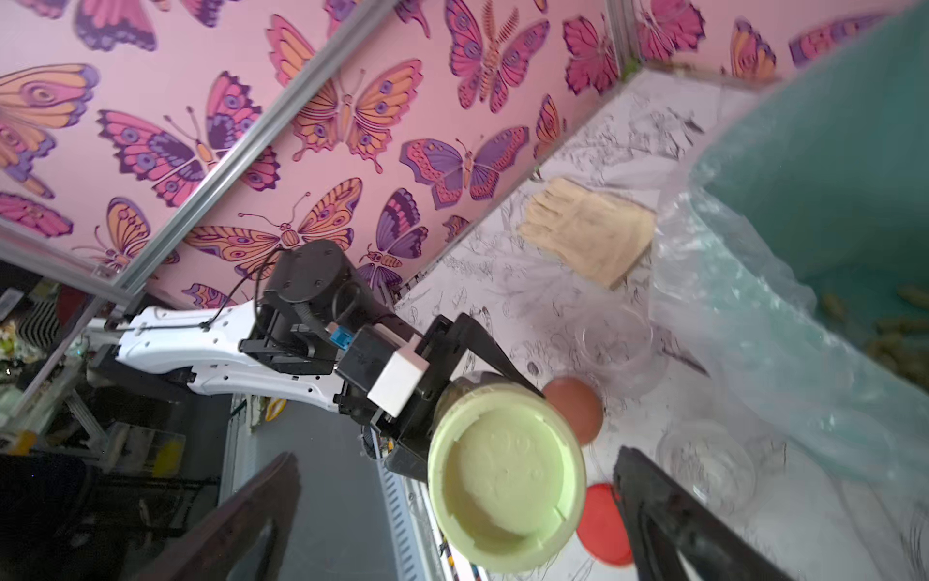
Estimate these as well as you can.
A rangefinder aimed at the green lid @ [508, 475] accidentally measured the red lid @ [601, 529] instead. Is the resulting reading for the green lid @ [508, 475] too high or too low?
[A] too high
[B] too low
[A]
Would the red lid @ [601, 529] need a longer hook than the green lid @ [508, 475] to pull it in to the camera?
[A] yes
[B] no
[A]
